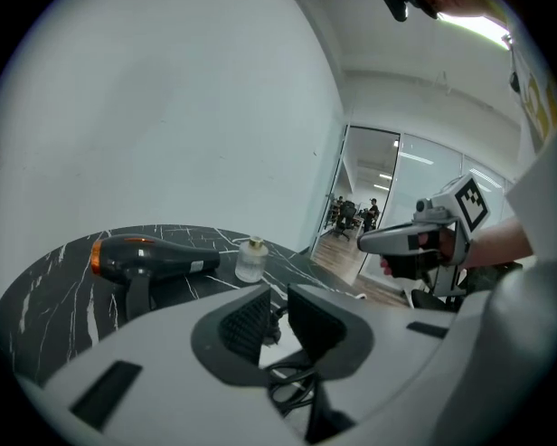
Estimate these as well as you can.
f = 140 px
Can you tell me whether the spot at [354, 256] or the spot at [347, 266] is closer to the camera?

spot at [347, 266]

Is the spot at [318, 109] at less than 200 centimeters from the camera?

Yes

Next: the spot at [157, 182] or the spot at [310, 169], which is closer to the camera?

spot at [157, 182]

What distance is the spot at [325, 294] from the camera at in cm? Leave out the unit.

9

Need depth of the spot at [322, 200] from the camera. Measure in cm. Leave out the unit.

194

Roughly how far is the spot at [310, 169] from the spot at [157, 182] in the actual scene in cm? Leave out the unit.

127

